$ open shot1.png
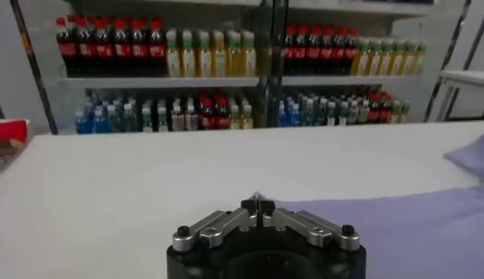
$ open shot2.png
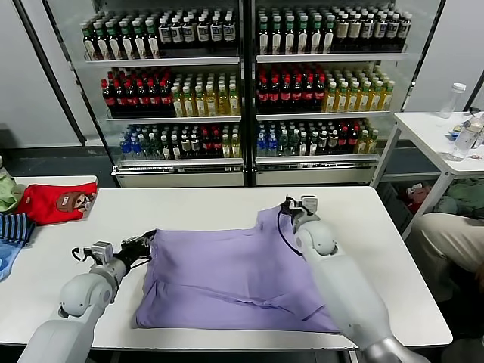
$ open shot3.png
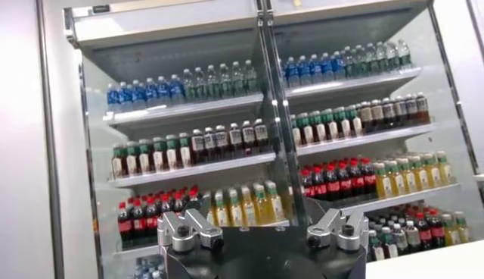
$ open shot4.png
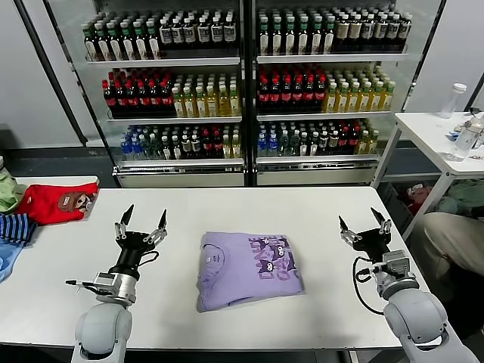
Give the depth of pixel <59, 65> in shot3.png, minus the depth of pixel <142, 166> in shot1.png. 1.554 metres
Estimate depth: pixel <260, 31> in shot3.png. 1.326 metres
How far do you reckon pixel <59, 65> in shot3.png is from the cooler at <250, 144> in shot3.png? 1.659 metres
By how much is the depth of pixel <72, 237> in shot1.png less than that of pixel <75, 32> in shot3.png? 0.933 metres
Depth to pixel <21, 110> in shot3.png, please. 1.853 metres
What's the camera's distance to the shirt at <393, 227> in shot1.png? 0.268 metres
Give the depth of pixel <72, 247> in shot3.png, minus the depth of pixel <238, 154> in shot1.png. 1.391 metres
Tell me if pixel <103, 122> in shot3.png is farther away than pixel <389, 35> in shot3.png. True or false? false
